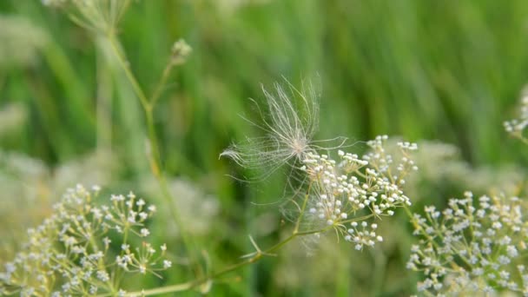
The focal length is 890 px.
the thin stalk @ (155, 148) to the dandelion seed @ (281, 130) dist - 56 mm.
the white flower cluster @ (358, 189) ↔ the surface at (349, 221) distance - 10 mm.
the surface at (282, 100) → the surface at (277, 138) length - 14 mm.
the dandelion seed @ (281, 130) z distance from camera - 296 mm.
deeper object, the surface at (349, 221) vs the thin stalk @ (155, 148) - The thin stalk @ (155, 148).
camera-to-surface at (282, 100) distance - 300 mm.
